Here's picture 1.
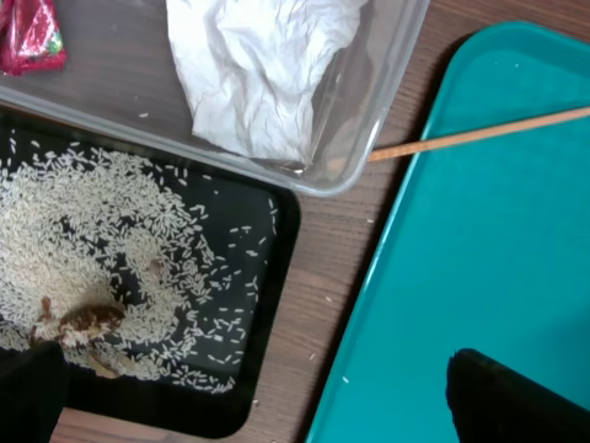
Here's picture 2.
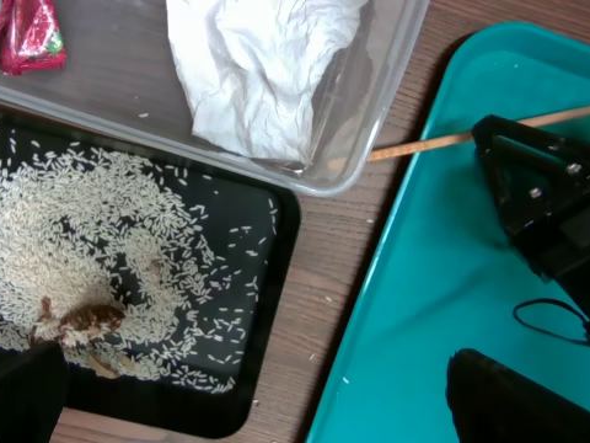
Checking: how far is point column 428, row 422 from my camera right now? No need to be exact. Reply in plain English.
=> The depth of point column 428, row 422 is 334 mm.
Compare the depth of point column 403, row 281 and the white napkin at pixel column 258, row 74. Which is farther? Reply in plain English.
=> Of point column 403, row 281 and the white napkin at pixel column 258, row 74, the one with the larger depth is point column 403, row 281.
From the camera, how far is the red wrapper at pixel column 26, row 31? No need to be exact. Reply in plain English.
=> From the viewpoint of this photo, the red wrapper at pixel column 26, row 31 is 244 mm away.
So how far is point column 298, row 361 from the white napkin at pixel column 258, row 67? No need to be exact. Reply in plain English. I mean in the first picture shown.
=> The distance of point column 298, row 361 from the white napkin at pixel column 258, row 67 is about 221 mm.
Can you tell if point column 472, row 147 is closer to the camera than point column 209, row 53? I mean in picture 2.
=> No
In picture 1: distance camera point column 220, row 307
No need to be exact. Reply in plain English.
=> The camera is separated from point column 220, row 307 by 302 mm.
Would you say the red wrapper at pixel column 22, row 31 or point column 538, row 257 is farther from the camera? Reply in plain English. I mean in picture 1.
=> When the red wrapper at pixel column 22, row 31 and point column 538, row 257 are compared by camera distance, the farther is point column 538, row 257.
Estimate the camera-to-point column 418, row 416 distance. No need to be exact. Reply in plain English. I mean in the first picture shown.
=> Point column 418, row 416 has a depth from the camera of 332 mm.
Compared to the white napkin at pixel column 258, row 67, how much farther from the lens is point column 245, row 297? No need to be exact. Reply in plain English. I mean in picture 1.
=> The depth of point column 245, row 297 exceeds that of the white napkin at pixel column 258, row 67 by 43 mm.
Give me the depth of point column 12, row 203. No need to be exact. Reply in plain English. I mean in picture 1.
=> Point column 12, row 203 appears at a camera distance of 274 mm.
